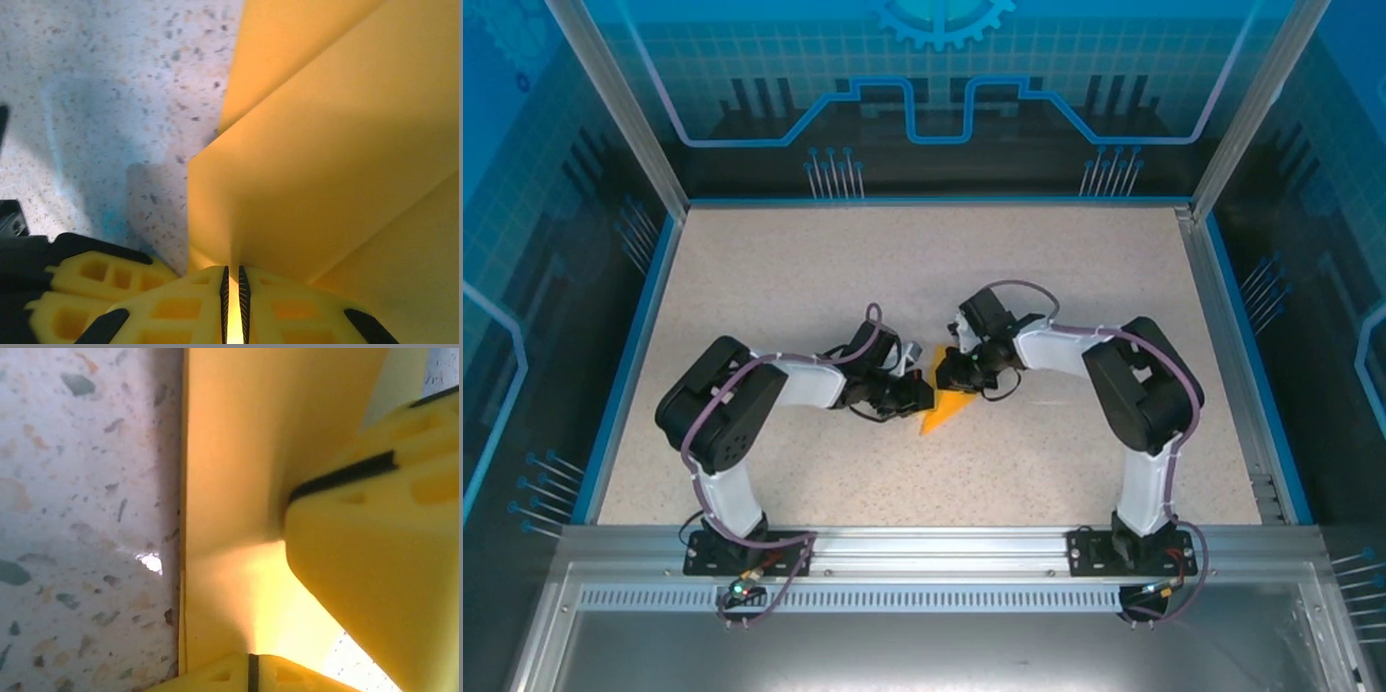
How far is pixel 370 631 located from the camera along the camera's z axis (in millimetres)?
65

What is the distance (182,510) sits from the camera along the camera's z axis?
70mm

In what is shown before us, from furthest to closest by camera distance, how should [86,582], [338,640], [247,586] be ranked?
[338,640], [247,586], [86,582]

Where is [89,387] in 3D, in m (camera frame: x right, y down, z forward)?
(-0.019, -0.018, 0.055)

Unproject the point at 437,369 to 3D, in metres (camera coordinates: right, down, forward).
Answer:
(0.069, -0.050, 0.130)

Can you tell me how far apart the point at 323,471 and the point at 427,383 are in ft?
0.235

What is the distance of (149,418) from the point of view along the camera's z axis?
0.206 ft

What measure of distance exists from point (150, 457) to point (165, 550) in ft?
0.054

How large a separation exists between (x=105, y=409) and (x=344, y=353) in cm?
5.6

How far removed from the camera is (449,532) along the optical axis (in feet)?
0.156

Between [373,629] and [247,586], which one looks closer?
[373,629]

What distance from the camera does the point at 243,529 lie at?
7.9 cm

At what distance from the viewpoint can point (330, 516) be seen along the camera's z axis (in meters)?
0.066

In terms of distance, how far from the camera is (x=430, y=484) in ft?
0.198

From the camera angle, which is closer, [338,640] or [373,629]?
[373,629]

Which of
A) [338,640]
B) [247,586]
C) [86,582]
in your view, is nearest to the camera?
[86,582]

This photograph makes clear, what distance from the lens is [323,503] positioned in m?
0.069

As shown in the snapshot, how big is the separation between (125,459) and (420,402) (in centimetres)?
6.9

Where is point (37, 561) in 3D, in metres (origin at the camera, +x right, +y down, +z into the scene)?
(-0.026, 0.006, 0.056)

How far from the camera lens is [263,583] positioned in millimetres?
88

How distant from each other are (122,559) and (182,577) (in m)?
0.013

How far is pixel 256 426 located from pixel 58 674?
0.053m

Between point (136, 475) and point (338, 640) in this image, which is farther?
point (338, 640)
